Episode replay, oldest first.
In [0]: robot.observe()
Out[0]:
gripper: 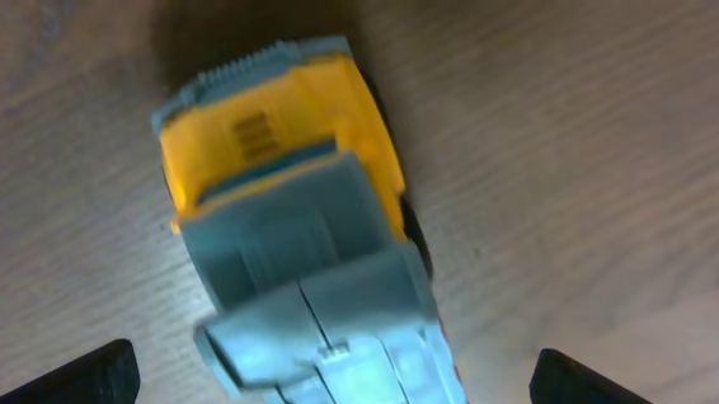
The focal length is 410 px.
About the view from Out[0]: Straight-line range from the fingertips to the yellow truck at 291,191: 45 millimetres.
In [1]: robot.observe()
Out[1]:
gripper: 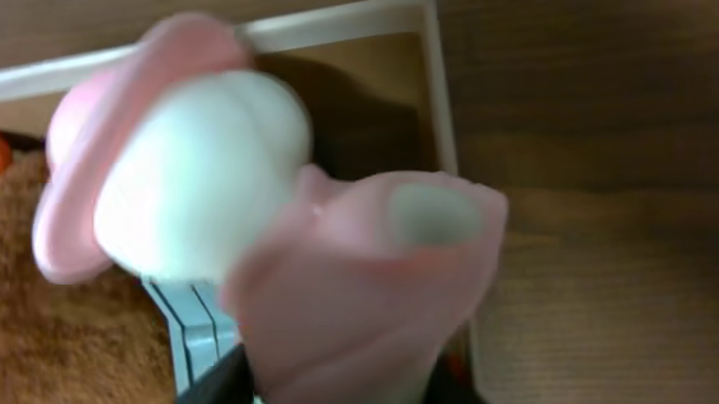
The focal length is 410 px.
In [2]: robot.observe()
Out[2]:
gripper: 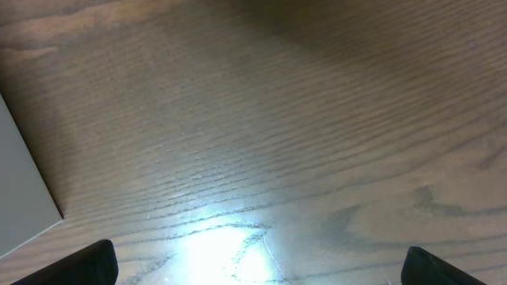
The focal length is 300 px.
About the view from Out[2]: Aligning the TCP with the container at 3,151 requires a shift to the left.
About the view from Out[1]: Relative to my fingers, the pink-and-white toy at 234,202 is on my left.
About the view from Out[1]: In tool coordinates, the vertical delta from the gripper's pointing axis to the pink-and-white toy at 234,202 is 39 millimetres up.
